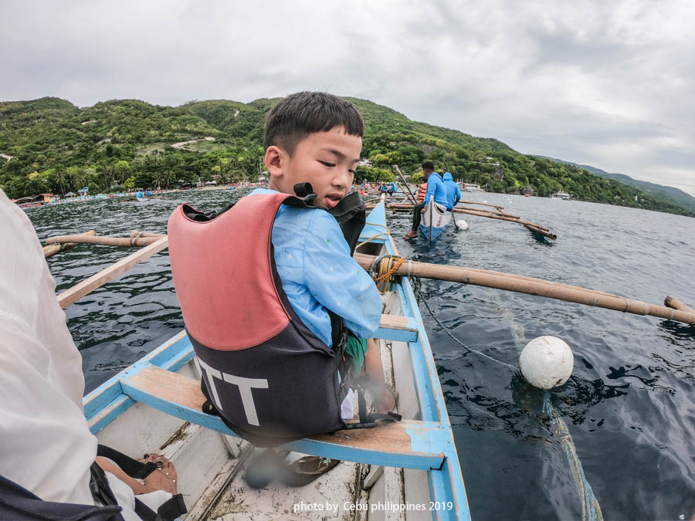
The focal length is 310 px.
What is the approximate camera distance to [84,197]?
46.6 metres

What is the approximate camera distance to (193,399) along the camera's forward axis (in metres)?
1.76

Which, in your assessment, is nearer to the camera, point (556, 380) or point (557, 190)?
point (556, 380)

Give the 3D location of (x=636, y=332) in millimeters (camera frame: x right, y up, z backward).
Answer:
(5154, -1280, -5438)

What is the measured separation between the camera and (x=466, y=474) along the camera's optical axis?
2727 millimetres

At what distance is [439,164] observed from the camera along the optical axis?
78.9 metres

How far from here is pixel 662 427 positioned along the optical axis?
3359mm

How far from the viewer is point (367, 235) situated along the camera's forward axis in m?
6.95

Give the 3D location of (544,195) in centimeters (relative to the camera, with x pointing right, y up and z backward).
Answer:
(4975, 1636, -7694)

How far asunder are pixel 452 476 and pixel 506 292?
6.22 m

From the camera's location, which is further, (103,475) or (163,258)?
(163,258)

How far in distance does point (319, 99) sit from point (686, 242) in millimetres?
27236

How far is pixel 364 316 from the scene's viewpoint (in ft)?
4.76

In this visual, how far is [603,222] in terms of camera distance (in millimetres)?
24094

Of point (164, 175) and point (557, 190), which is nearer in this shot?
point (164, 175)

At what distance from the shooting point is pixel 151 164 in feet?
209

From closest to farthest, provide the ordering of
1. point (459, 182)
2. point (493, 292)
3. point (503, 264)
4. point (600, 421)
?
point (600, 421), point (493, 292), point (503, 264), point (459, 182)

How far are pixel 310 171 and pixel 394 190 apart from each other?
126 ft

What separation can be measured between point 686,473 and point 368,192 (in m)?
34.9

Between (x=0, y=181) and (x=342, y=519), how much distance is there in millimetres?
77927

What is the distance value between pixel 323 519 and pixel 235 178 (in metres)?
75.0

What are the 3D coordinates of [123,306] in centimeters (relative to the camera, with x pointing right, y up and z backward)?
(-476, -97, -647)

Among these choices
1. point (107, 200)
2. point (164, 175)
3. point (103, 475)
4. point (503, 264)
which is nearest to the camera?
point (103, 475)
